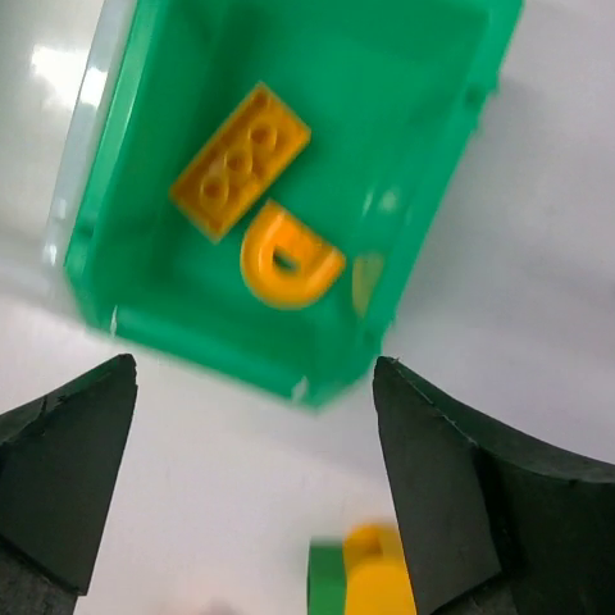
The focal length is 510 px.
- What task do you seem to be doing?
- I seem to be sorting or moving toy bricks into or out of a bin.
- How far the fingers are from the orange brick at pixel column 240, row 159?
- 11.7 cm
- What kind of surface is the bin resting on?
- It is resting on a smooth, whitish surface.
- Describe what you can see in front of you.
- A green bin sits on a pale surface, holding an orange toy brick turned underside up and an orange piece with a rounded end. Two dark gripper fingers reach in from the lower left and right. Between them, near the bottom edge, there are blurry green and yellow pieces outside the bin.
